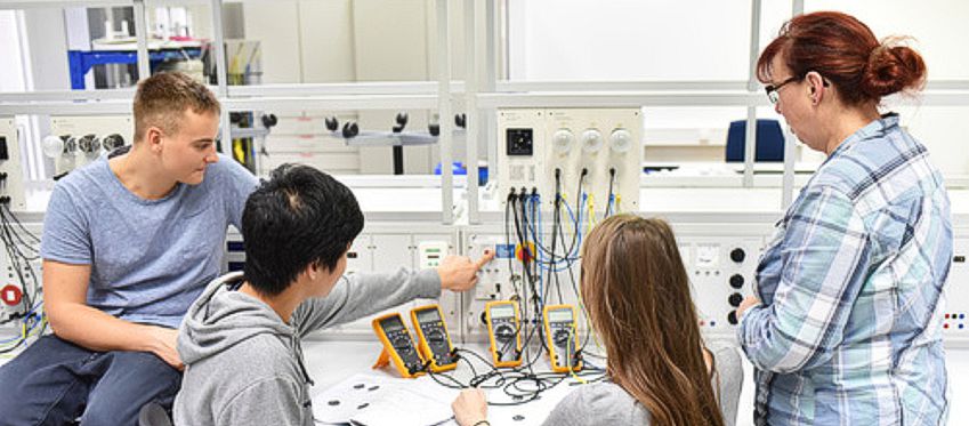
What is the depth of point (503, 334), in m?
2.02
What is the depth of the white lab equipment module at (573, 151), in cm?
198.2
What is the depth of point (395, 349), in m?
1.94
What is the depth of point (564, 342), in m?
1.98
